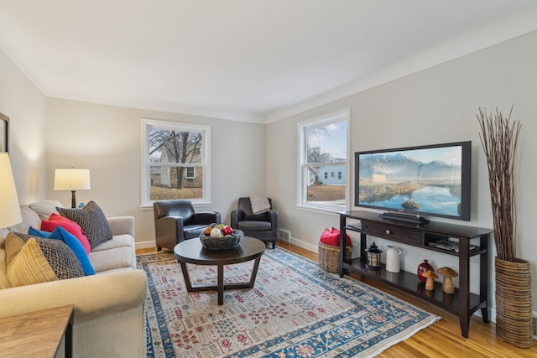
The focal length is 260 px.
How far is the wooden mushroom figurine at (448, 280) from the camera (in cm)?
234.4
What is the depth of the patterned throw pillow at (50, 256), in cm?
130.4
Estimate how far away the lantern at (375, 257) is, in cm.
291.4
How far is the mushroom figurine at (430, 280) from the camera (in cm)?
242.2
